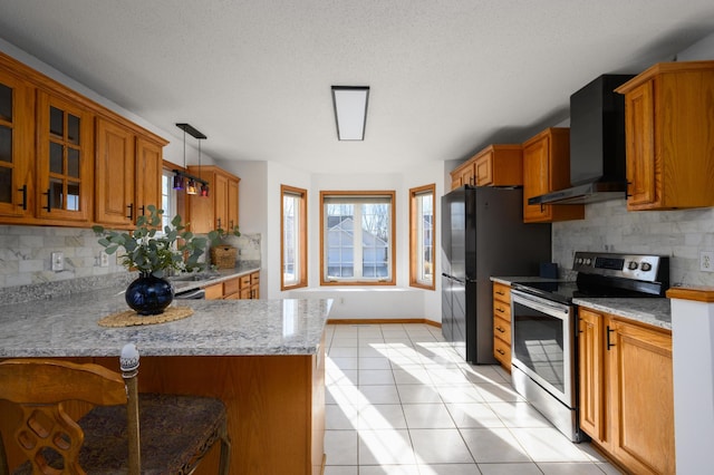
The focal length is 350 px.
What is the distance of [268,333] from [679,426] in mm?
1713

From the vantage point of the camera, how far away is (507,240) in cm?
341

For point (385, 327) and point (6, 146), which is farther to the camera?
point (385, 327)

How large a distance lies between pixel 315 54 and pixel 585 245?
2.65m

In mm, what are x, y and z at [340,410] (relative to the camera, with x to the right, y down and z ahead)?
(-119, 1279, 2562)

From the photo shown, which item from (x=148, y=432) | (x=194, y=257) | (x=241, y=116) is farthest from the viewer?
(x=241, y=116)

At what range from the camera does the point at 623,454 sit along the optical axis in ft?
5.96

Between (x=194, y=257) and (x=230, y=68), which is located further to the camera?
(x=230, y=68)

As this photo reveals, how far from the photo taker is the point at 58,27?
1.82m

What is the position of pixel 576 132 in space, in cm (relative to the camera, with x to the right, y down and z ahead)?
(159, -77, 252)

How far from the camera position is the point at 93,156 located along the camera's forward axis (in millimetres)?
2166

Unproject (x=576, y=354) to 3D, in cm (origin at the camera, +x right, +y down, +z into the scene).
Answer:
(136, 73, 216)

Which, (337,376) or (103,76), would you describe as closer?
(103,76)

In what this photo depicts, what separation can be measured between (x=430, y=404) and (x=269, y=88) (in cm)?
264

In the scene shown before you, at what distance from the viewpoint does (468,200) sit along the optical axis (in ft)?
11.3

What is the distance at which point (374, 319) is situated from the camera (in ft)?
17.0

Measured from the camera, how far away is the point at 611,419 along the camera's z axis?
1893 millimetres

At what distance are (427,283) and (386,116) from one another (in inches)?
111

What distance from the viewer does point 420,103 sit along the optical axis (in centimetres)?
279

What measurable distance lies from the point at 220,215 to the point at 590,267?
3796mm

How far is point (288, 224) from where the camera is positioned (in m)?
5.25

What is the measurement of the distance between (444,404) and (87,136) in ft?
9.95

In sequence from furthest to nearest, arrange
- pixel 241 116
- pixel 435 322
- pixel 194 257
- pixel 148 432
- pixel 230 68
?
pixel 435 322 > pixel 241 116 > pixel 230 68 > pixel 194 257 > pixel 148 432
